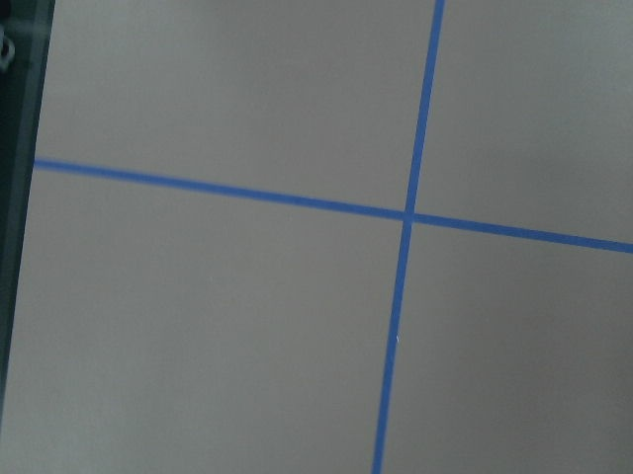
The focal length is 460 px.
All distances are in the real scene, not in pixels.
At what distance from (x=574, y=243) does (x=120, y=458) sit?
0.532 meters

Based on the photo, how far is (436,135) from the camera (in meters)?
0.486

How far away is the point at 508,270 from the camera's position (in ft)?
1.606

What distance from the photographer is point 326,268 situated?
48.6 centimetres

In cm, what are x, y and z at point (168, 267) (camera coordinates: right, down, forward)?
(-15.5, 3.0, 48.2)

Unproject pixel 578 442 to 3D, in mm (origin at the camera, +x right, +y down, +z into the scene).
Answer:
(282, 220, 492)

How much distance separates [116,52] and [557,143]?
0.474m

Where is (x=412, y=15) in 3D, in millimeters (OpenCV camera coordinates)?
(101, -236, 482)

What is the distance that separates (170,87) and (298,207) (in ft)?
0.600

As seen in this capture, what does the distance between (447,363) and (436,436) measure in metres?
0.079

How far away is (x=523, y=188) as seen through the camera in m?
0.488

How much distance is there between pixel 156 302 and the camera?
1.580 feet

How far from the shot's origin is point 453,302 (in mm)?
489

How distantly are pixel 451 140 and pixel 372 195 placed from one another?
102 millimetres

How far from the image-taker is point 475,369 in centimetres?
48.9

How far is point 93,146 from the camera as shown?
47.8 cm

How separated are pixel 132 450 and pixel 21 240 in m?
0.252

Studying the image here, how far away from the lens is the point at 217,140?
18.93 inches
